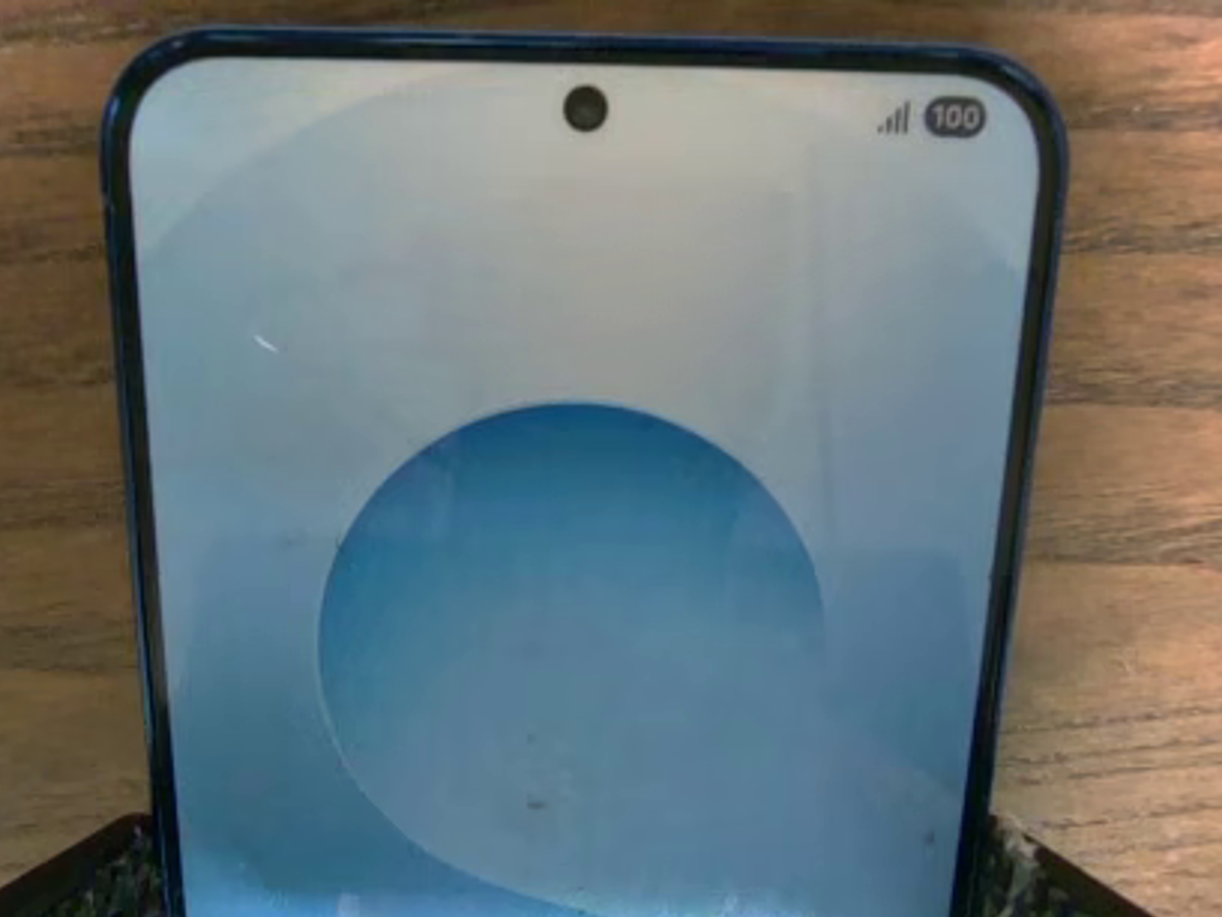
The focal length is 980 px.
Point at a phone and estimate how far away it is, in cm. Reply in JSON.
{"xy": [585, 298], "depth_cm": 7.5}
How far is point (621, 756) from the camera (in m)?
0.085
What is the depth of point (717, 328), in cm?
7.6
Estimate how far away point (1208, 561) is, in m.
0.092
